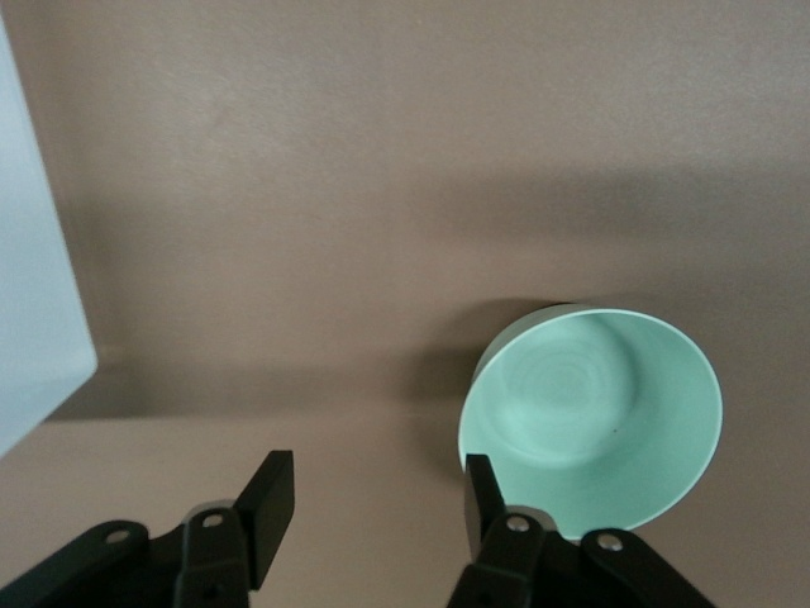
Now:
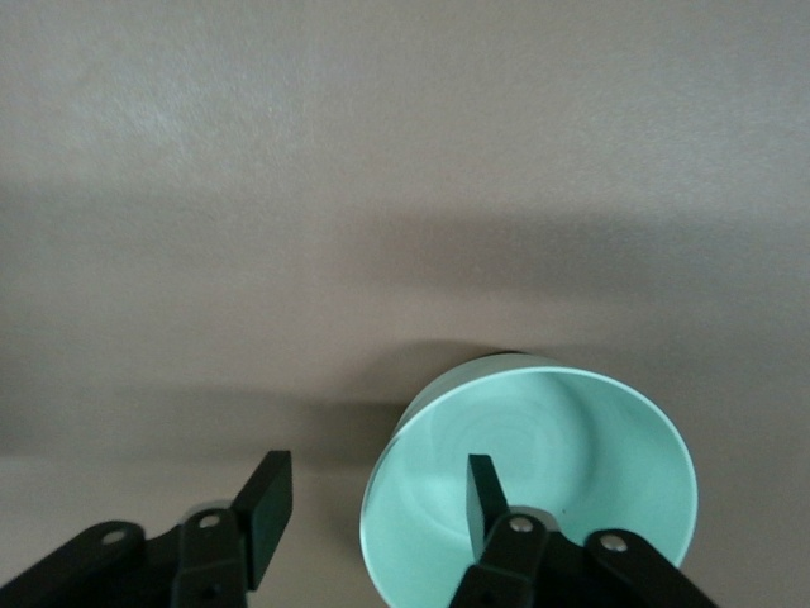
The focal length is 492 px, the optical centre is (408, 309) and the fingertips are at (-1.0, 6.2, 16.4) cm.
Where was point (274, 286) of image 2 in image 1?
[369, 266]
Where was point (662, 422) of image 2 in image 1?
[691, 349]
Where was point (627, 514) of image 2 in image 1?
[665, 429]
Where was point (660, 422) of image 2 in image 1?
[689, 349]
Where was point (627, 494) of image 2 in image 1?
[665, 411]
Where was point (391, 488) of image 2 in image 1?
[475, 423]
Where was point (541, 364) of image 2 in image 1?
[587, 307]
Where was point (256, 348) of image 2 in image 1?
[358, 318]
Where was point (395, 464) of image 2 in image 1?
[475, 404]
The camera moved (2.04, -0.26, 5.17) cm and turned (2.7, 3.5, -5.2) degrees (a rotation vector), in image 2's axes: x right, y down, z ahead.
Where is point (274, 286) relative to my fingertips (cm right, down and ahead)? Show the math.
Match in image 1: (369, 266)
Lens distortion: small
With the camera's turn undone = (369, 266) rotated by (-2.7, -3.5, 5.2) degrees = (342, 284)
Parallax in x = 342 - 274 = 68 px
Pixels from centre = 342 - 408 = -66 px
Depth = (focal length * move right - pixels from centre * move ahead) / parallax = (492 * 2.04 - (-66) * 5.17) / 68 = (1003.68 - (-341.22)) / 68 = 1344.9 / 68 = 19.8 cm
Right of the camera = (x - centre x) * depth / focal length = (274 - 408) * 19.8 / 492 = -5.4 cm
Down from the camera = (y - centre y) * depth / focal length = (286 - 309) * 19.8 / 492 = -0.9 cm
From the fingertips = (right, down, depth) - fingertips = (-5.4, -0.9, 19.8) - (-1.0, 6.2, 16.4) = (-4.4, -7.1, 3.4) cm
Is that point where the fingertips would close? no
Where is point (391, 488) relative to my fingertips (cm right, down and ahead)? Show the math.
Match in image 1: (475, 423)
Lens distortion: small
With the camera's turn undone = (475, 423) rotated by (-2.7, -3.5, 5.2) degrees = (434, 451)
Parallax in x = 434 - 391 = 43 px
Pixels from centre = 434 - 408 = 26 px
Depth = (focal length * move right - pixels from centre * move ahead) / parallax = (492 * 2.04 - 26 * 5.17) / 43 = (1003.68 - 134.42) / 43 = 869.26 / 43 = 20.2 cm
Right of the camera = (x - centre x) * depth / focal length = (391 - 408) * 20.2 / 492 = -0.7 cm
Down from the camera = (y - centre y) * depth / focal length = (488 - 309) * 20.2 / 492 = 7.3 cm
From the fingertips = (right, down, depth) - fingertips = (-0.7, 7.3, 20.2) - (-1.0, 6.2, 16.4) = (0.3, 1.1, 3.8) cm
Is that point where the fingertips would close? no
